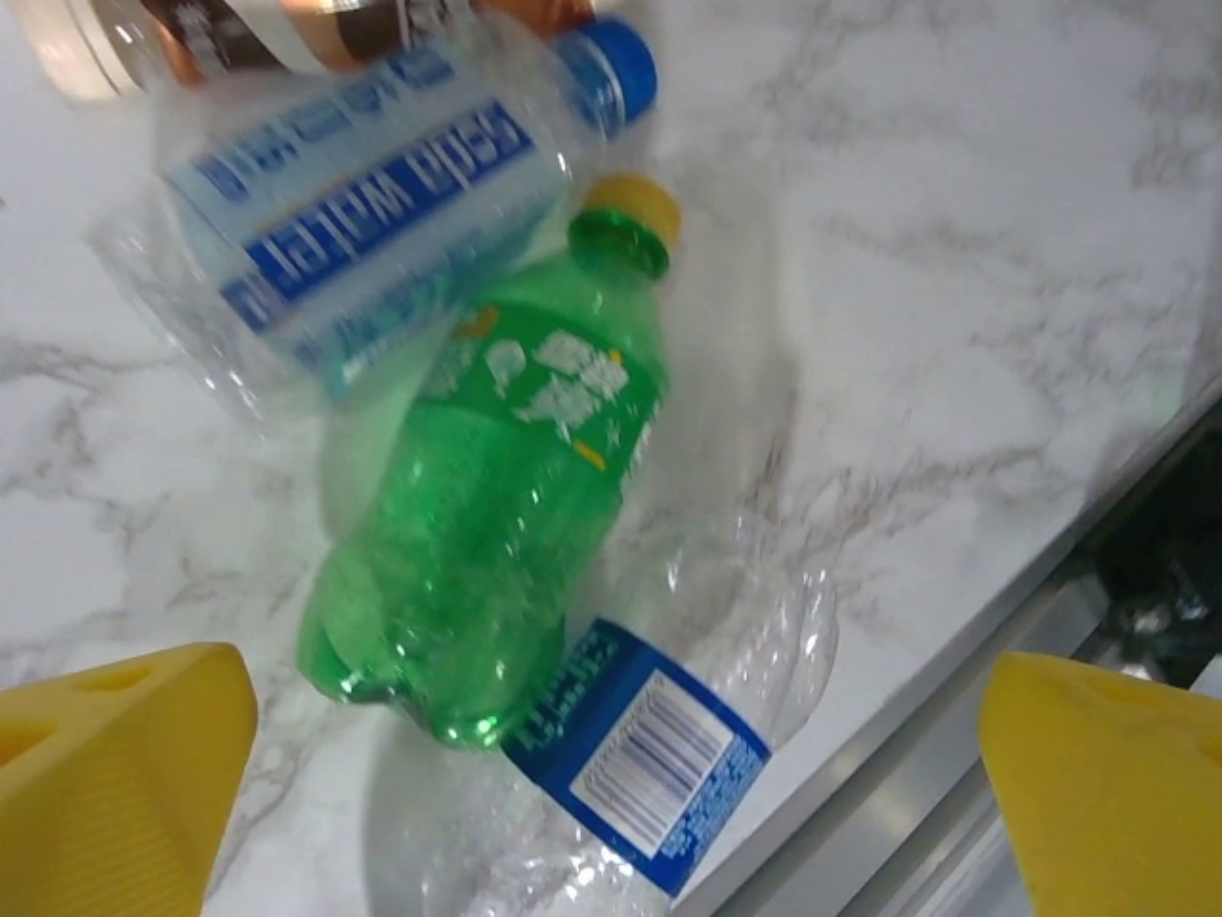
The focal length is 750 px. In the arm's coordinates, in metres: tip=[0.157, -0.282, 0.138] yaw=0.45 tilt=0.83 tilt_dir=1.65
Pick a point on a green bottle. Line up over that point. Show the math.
Green bottle: pixel (487, 516)
Spot straight below the gripper: (487, 665)
Gap right in the image ≈ -0.002 m
Gap up in the image ≈ 0.032 m
Image right, in the arm's axes = (cos(yaw), sin(yaw)) = (cos(0.45), sin(0.45)) = (0.900, 0.435)
Image up, in the arm's axes = (-sin(yaw), cos(yaw)) = (-0.435, 0.900)
Move = gap right × image right + gap up × image up = -0.002 × (0.900, 0.435) + 0.032 × (-0.435, 0.900) = (-0.016, 0.028) m
New position = tip + move = (0.157, -0.282) + (-0.016, 0.028) = (0.141, -0.254) m
Length of the move = √((-0.016)² + 0.028²) = 0.032 m
Lined up before moving (within 0.02 m)? 0.032 ≥ 0.02, so no
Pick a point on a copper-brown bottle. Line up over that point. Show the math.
Copper-brown bottle: pixel (230, 29)
Spot straight below the gripper: (487, 665)
Gap right in the image ≈ -0.074 m
Gap up in the image ≈ 0.164 m
Image right, in the arm's axes = (cos(yaw), sin(yaw)) = (cos(0.45), sin(0.45)) = (0.900, 0.435)
Image up, in the arm's axes = (-sin(yaw), cos(yaw)) = (-0.435, 0.900)
Move = gap right × image right + gap up × image up = -0.074 × (0.900, 0.435) + 0.164 × (-0.435, 0.900) = (-0.138, 0.115) m
New position = tip + move = (0.157, -0.282) + (-0.138, 0.115) = (0.019, -0.167) m
Length of the move = √((-0.138)² + 0.115²) = 0.180 m
Lined up before moving (within 0.02 m)? 0.180 ≥ 0.02, so no
